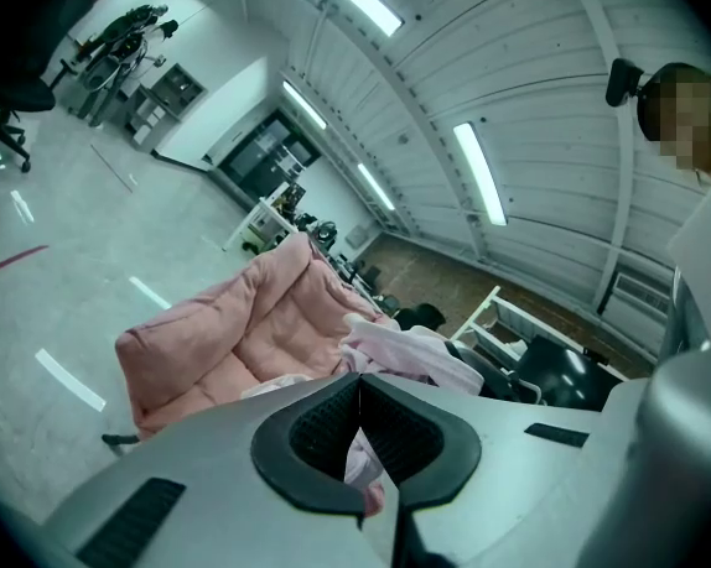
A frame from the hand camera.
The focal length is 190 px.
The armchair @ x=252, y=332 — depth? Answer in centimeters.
59.0 cm
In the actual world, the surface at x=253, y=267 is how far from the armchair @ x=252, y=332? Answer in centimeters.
22.3 cm
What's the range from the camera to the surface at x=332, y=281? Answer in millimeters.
784 mm
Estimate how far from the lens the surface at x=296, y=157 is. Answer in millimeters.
4516 mm
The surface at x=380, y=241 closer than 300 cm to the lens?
no
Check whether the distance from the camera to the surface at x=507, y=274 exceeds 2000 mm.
yes
